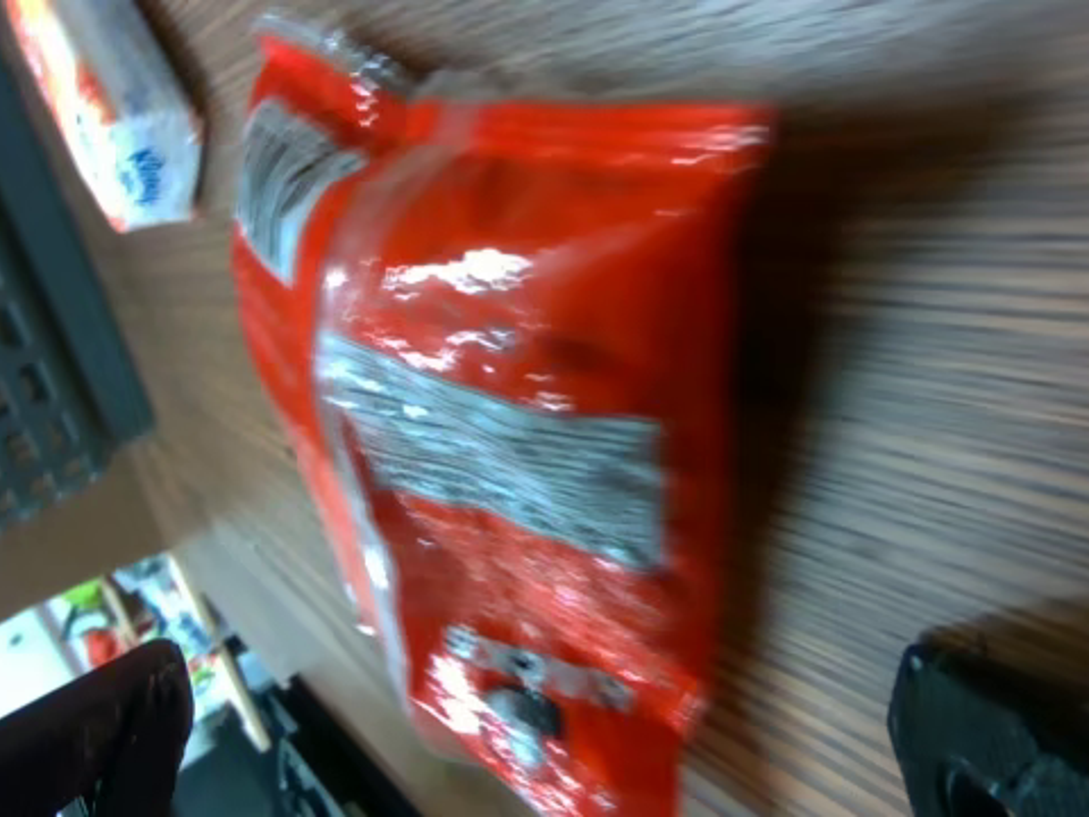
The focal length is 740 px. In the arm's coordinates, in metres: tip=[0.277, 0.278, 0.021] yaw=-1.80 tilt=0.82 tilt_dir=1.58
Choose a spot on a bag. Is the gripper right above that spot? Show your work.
Bag: at (484, 239)
Spot straight below the gripper: (613, 621)
Offset right in the picture ≈ -0.014 m
Offset up in the picture ≈ 0.053 m
Picture right, in the arm's axes = (cos(yaw), sin(yaw)) = (cos(-1.80), sin(-1.80)) = (-0.227, -0.974)
Picture up, in the arm's axes = (-sin(yaw), cos(yaw)) = (0.974, -0.227)
Move = offset right · picture right + offset up · picture up = -0.014 · (-0.227, -0.974) + 0.053 · (0.974, -0.227) = (0.055, 0.002) m
Goal = tip + move = (0.277, 0.278) + (0.055, 0.002) = (0.332, 0.280) m
Distance to move = √(0.055² + 0.002²) = 0.055 m
Lined up (within 0.02 m)? 0.055 ≥ 0.02, so no
